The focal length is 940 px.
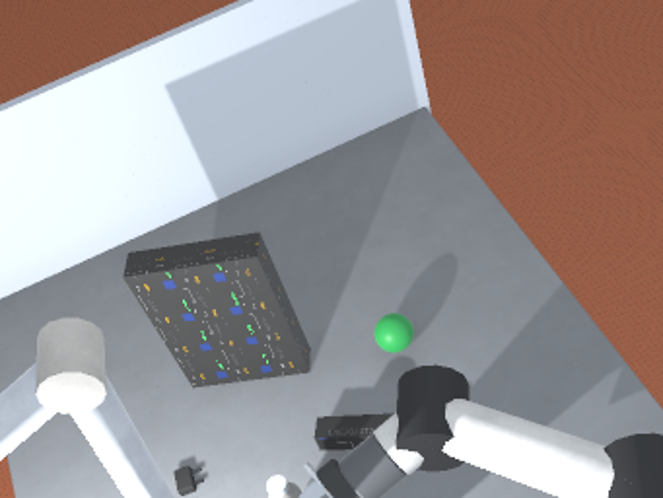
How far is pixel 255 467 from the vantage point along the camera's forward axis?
1.51 m

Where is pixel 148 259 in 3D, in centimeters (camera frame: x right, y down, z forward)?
(-27.8, 1.9, 146.0)

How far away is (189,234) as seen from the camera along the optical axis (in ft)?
6.33

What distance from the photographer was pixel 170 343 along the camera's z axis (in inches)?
61.55

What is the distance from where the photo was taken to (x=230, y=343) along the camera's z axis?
1.56 meters

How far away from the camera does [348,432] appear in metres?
1.46

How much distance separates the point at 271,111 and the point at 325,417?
0.67 meters

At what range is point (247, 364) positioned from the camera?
160.2 centimetres

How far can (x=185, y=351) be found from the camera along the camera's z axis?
1578 millimetres

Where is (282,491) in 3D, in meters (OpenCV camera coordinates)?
(-0.070, 0.343, 1.314)

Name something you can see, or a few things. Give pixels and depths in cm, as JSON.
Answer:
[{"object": "box", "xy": [220, 310], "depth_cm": 149.8}, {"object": "ball", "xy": [393, 333], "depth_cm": 155.5}]

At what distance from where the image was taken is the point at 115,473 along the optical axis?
0.89m

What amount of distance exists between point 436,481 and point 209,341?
0.44 m
